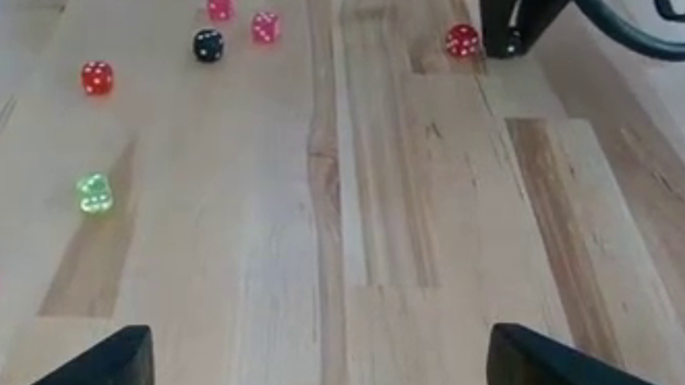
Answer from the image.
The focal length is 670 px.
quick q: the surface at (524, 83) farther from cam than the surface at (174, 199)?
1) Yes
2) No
1) Yes
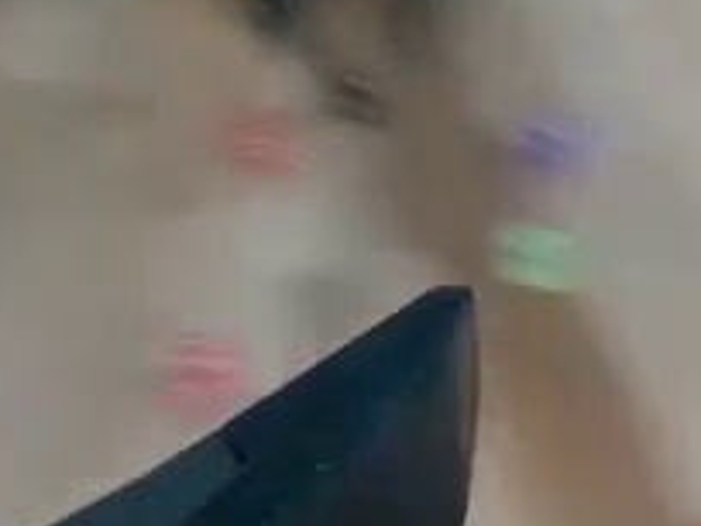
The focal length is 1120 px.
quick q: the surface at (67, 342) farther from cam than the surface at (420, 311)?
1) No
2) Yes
2) Yes
